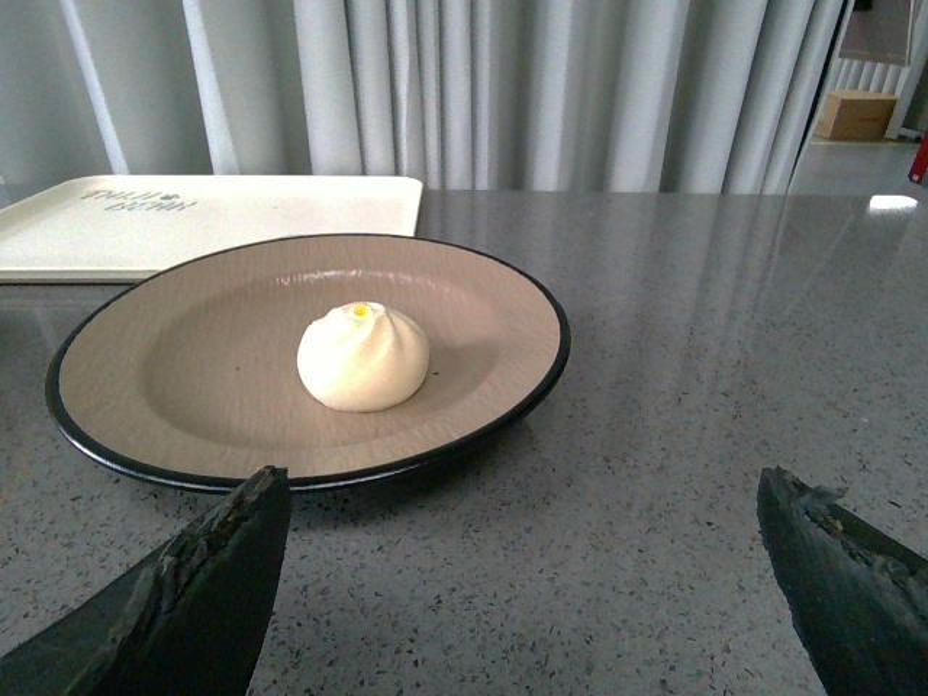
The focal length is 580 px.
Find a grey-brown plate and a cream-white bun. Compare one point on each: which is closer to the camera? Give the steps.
Grey-brown plate: at (187, 364), depth ≈ 27.1 cm
Cream-white bun: at (361, 358), depth ≈ 23.8 cm
Compare the depths: 23.8 < 27.1
Answer: cream-white bun
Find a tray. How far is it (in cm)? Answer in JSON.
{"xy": [202, 218], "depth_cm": 55.6}
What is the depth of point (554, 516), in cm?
22.8
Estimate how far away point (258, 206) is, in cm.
59.0
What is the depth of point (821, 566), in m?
0.083
